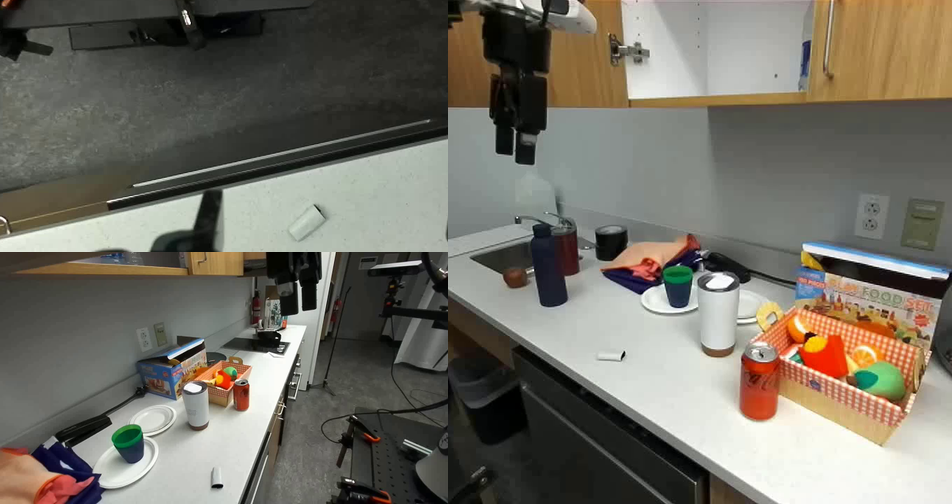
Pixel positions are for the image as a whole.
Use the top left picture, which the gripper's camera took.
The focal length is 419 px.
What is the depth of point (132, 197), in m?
0.665
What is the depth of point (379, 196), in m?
0.615
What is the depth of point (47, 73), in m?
1.507
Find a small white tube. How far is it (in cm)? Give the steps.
Pixel: (307, 222)
Edges: (292, 235), (320, 211)
Size in the image = √((320 - 292)² + (235 - 211)²) = 37 px
Actual size ≈ 5.3 cm
Depth = focal length · actual size / size in the image = 419 · 5.3 / 37 = 60.0 cm
